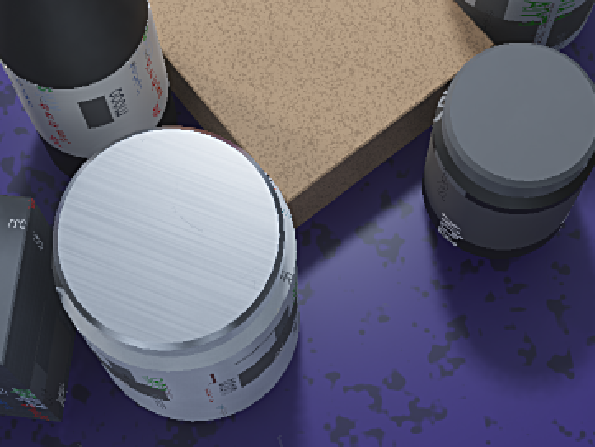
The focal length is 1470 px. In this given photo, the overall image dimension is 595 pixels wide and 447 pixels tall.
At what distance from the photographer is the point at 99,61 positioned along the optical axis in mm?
509

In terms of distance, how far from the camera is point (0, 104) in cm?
64.5

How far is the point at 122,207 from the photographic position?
494mm

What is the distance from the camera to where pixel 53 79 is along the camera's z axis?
51.4 centimetres

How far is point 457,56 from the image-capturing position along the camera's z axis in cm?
60.1

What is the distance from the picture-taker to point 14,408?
0.582 meters

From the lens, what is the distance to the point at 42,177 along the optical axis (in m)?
0.634
